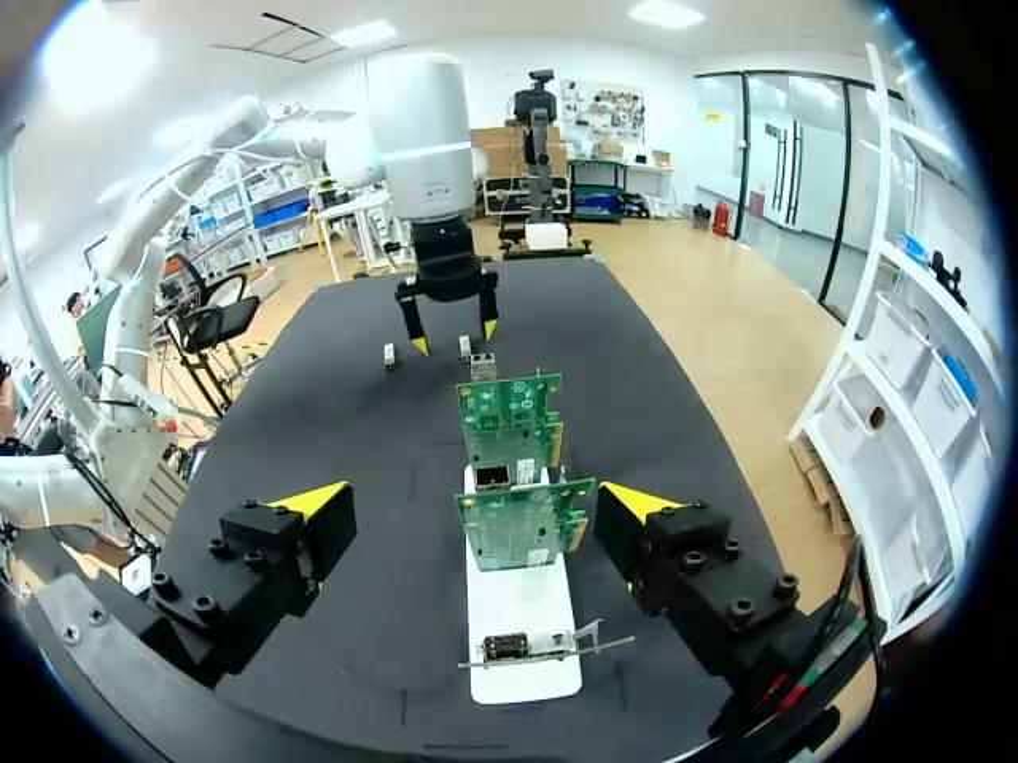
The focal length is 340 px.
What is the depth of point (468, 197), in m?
0.333
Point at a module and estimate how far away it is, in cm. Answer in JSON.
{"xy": [511, 428], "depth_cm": 22.6}
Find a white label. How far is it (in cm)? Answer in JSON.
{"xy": [525, 468], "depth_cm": 25.7}
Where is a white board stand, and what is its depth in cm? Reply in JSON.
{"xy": [525, 600], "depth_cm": 21.2}
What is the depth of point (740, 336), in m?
1.673
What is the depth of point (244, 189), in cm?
297.1
